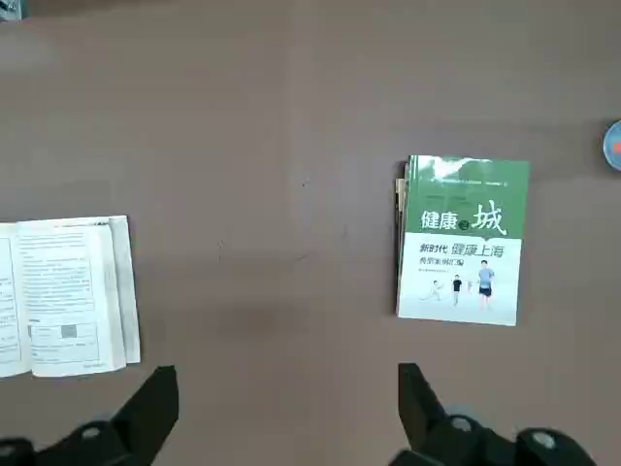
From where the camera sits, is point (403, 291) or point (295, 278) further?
point (295, 278)

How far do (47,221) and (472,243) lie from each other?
63.2 centimetres

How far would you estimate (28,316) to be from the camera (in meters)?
0.576

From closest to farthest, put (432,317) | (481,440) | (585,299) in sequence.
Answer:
(481,440)
(432,317)
(585,299)

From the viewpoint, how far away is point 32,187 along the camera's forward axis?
0.593m

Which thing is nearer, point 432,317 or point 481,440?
point 481,440

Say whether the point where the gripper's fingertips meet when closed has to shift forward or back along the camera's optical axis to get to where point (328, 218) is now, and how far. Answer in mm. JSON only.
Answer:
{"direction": "forward", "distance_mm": 433}

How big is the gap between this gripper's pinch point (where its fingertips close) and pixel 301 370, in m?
0.476

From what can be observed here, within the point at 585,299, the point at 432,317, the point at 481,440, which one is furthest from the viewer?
the point at 585,299

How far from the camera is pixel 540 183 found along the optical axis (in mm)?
579

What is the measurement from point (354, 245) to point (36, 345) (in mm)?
520

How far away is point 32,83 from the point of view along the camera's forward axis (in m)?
0.584

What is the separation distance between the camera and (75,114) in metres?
0.586

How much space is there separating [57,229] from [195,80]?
30.8 centimetres

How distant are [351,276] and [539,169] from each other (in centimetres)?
33.5

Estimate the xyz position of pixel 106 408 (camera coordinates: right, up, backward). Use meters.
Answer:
(-0.337, -0.285, -0.612)

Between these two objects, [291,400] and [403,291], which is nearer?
[403,291]

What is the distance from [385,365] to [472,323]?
0.152 m

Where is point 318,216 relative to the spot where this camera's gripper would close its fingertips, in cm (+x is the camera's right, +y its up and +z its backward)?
(1.9, 8.4, -43.3)

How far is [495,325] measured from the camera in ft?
1.945

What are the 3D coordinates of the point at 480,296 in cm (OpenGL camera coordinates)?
(24.8, -9.1, -54.8)

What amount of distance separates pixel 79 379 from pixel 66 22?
1.857 feet

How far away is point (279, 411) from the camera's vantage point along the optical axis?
0.607 meters

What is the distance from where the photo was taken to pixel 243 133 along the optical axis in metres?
0.583

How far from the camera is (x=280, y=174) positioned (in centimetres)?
58.6

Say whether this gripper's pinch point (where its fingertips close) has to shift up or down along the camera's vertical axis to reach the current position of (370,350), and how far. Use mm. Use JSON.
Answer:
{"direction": "down", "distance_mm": 131}

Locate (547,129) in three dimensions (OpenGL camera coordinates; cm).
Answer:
(36.4, 16.2, -57.4)
